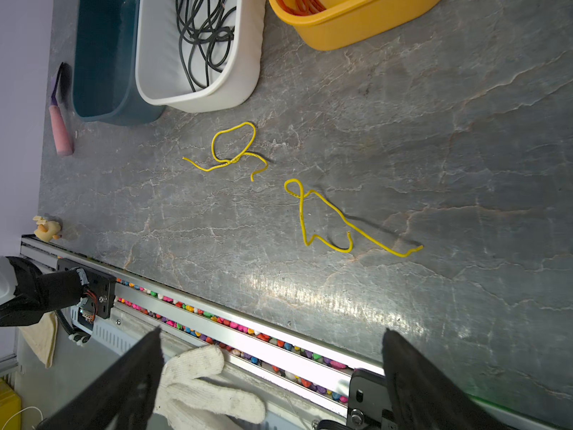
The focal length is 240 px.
To get my fingers lined up with the yellow bin near (x=350, y=20), which way and how far do I move sideways?
(A) 2.7 inches right (B) 2.7 inches left
-> A
What is the full left/right, up/down, forward/back move of the jaws toward the white bin near (x=164, y=87)?
(A) 5.7 inches right, then 3.0 inches up, then 12.1 inches forward (B) 5.7 inches left, then 3.0 inches up, then 12.1 inches forward (C) 5.7 inches right, then 3.0 inches down, then 12.1 inches forward (D) 5.7 inches left, then 3.0 inches down, then 12.1 inches forward
-> B
As viewed from the wrist camera, by how much is the yellow bin near (x=350, y=20) above or below the gripper's line?
(A) 5.0 inches down (B) 5.0 inches up
-> B
How far forward is the yellow bin near (x=350, y=20), measured from the fingertips along where the gripper points?
(A) 4.7 inches (B) 11.2 inches (C) 7.2 inches
-> C
